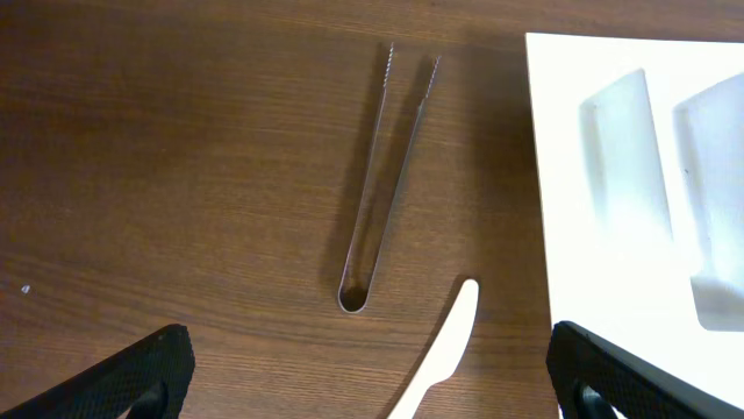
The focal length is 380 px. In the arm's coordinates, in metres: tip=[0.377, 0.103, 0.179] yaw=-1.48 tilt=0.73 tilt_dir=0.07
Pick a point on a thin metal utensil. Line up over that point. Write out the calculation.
Thin metal utensil: pixel (352, 295)
Spot straight below the gripper: (365, 326)
Offset right in the picture ≈ -0.010 m
Offset up in the picture ≈ 0.023 m
Picture right, in the arm's axes = (cos(yaw), sin(yaw)) = (cos(-1.48), sin(-1.48)) = (0.091, -0.996)
Picture up, in the arm's axes = (-sin(yaw), cos(yaw)) = (0.996, 0.091)
Move = offset right × picture right + offset up × picture up = -0.010 × (0.091, -0.996) + 0.023 × (0.996, 0.091) = (0.022, 0.012) m
Goal = tip + move = (0.377, 0.103) + (0.022, 0.012) = (0.399, 0.115) m
Distance to move = √(0.022² + 0.012²) = 0.025 m
Lined up before the move (within 0.02 m)? 0.025 ≥ 0.02, so no
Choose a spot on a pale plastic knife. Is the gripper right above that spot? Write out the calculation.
Pale plastic knife: pixel (440, 362)
Spot straight below the gripper: (365, 326)
Offset right in the picture ≈ 0.054 m
Offset up in the picture ≈ -0.024 m
Picture right, in the arm's axes = (cos(yaw), sin(yaw)) = (cos(-1.48), sin(-1.48)) = (0.091, -0.996)
Picture up, in the arm's axes = (-sin(yaw), cos(yaw)) = (0.996, 0.091)
Move = offset right × picture right + offset up × picture up = 0.054 × (0.091, -0.996) + (-0.024) × (0.996, 0.091) = (-0.019, -0.056) m
Goal = tip + move = (0.377, 0.103) + (-0.019, -0.056) = (0.358, 0.047) m
Distance to move = √((-0.019)² + (-0.056)²) = 0.059 m
Lined up (within 0.02 m)? 0.059 ≥ 0.02, so no
